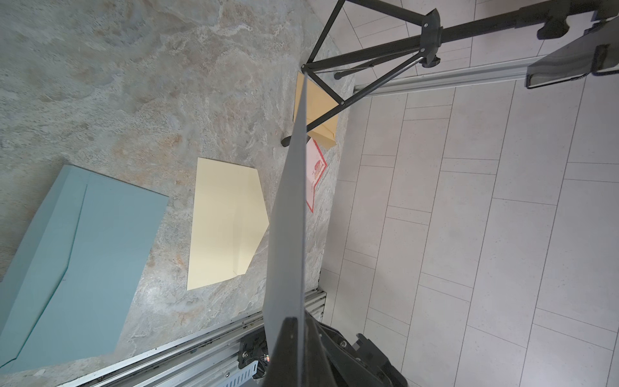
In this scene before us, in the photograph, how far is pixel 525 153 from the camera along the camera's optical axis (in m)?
0.549

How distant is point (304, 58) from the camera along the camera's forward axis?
528 mm

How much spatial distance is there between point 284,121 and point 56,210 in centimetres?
40.1

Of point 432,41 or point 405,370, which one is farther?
point 405,370

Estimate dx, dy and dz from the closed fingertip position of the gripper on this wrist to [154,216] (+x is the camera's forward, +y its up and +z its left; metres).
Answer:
(0.224, 0.033, 0.215)

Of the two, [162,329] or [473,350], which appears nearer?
[162,329]

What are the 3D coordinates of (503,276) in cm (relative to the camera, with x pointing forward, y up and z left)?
(55.6, -17.6, -52.6)

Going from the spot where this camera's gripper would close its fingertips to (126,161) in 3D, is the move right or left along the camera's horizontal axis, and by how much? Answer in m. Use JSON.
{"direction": "left", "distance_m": 0.228}

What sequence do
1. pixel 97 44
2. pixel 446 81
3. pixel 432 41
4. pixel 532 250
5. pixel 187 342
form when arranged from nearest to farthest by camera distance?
pixel 97 44 → pixel 432 41 → pixel 187 342 → pixel 532 250 → pixel 446 81

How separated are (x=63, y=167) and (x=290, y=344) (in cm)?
31.6

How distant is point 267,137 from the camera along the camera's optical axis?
1.550 ft

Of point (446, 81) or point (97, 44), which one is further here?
point (446, 81)

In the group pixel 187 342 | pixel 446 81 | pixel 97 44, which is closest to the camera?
pixel 97 44

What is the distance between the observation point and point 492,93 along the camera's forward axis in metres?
0.594

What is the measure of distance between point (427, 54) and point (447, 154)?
0.386 m

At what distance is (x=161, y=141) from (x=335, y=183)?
0.549 m

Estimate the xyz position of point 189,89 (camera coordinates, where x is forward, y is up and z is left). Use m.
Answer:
(0.331, 0.163, 0.170)

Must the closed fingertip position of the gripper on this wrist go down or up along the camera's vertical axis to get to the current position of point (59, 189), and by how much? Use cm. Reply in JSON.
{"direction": "up", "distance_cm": 6.6}

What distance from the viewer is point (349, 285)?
788 millimetres

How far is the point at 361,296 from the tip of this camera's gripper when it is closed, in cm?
74.6

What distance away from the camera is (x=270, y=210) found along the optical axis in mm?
517

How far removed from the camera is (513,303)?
1.778ft

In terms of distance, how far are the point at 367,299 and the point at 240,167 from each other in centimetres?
60.8

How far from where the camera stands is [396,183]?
72.2 cm

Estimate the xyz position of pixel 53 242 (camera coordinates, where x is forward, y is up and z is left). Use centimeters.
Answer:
(24.2, -4.1, 27.8)

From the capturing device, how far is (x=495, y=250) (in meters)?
0.569

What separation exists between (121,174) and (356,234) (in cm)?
68.4
